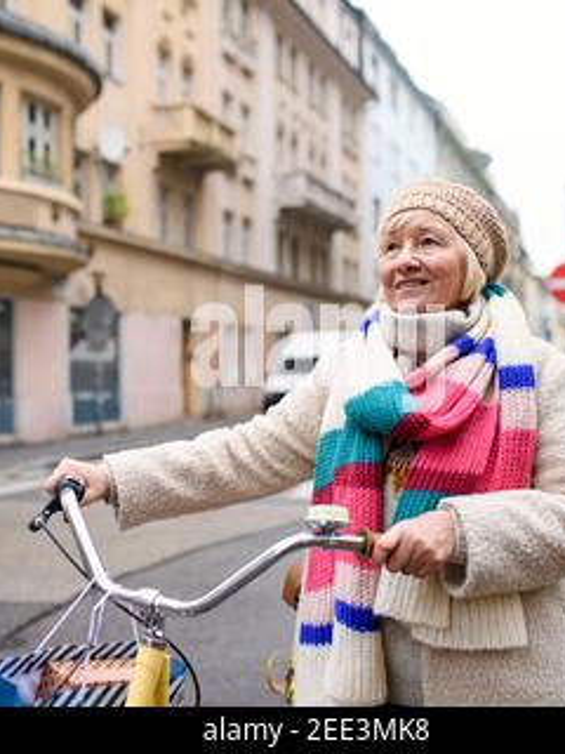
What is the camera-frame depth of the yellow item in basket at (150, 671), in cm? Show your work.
Edge pixels: (147, 644), (147, 707)
Real span across the view ≈ 10.5 cm
Apparent span = 707 - 644 = 63 px
Focal length ≈ 980 px
Distance = focal length × real span / apparent span = 980 × 10.5 / 63 = 163.3 cm
